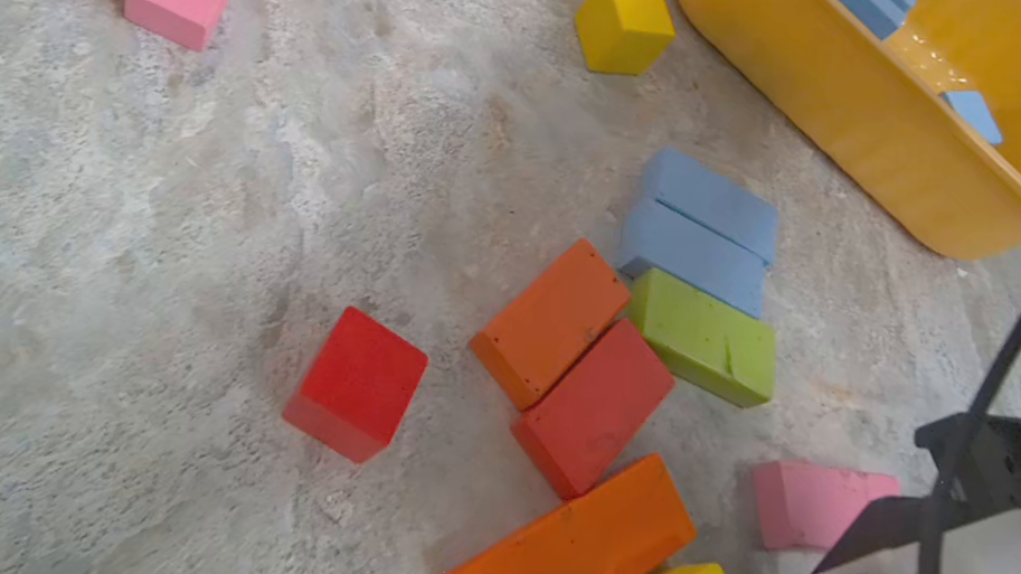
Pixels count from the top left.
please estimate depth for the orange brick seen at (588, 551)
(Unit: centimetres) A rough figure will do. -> 23 cm.
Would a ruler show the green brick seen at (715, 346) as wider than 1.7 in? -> Nope.
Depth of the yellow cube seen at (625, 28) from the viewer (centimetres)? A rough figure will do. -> 31 cm.
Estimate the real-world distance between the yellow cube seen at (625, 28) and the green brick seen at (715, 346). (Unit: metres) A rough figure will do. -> 0.12 m.
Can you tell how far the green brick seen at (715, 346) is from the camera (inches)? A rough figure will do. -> 11 in.
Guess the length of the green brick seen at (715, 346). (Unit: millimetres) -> 63 mm.
